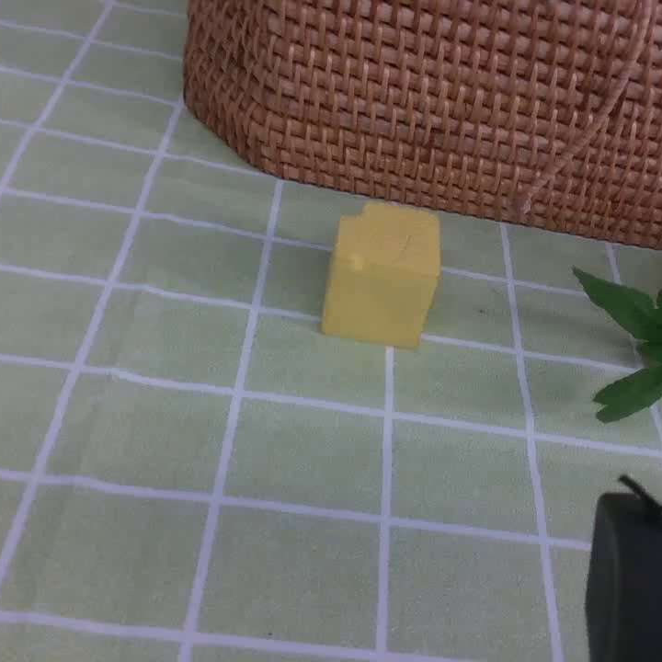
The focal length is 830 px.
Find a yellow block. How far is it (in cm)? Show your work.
Position in the image: (384, 263)
Edge pixels: (371, 342), (396, 205)
Apparent size = √((396 − 371)² + (342 − 205)²) = 139 px
Actual size ≈ 4.7 cm
Depth = focal length × actual size / apparent size = 830 × 4.7 / 139 = 28.1 cm
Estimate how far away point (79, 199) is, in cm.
30.4
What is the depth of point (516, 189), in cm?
32.9
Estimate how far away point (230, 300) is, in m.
0.288
